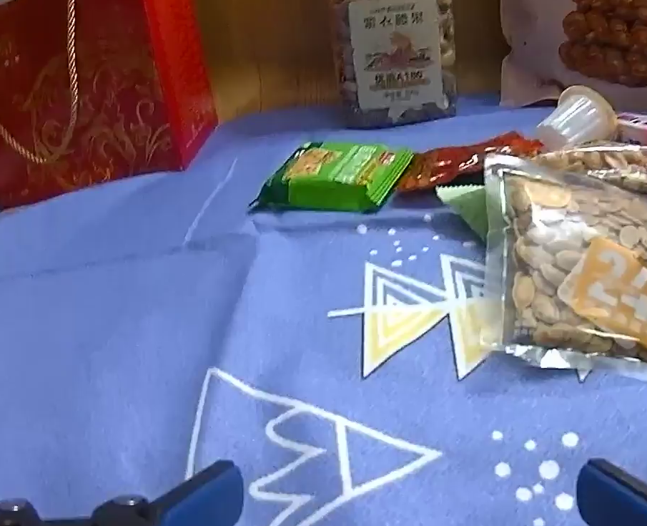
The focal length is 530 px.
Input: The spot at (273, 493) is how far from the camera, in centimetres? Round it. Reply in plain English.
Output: Along the camera's viewing axis, the spot at (273, 493) is 17 centimetres out.
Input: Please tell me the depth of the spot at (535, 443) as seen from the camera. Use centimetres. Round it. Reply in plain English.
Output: The depth of the spot at (535, 443) is 16 centimetres.
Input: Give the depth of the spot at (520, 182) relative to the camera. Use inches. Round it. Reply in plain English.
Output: The camera is separated from the spot at (520, 182) by 9 inches.
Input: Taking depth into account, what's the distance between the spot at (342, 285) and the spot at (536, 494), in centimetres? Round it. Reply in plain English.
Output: The actual distance between the spot at (342, 285) and the spot at (536, 494) is close to 13 centimetres.
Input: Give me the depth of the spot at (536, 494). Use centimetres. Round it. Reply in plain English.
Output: The distance from the camera to the spot at (536, 494) is 15 centimetres.
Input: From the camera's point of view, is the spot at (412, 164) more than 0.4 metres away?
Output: Nope.
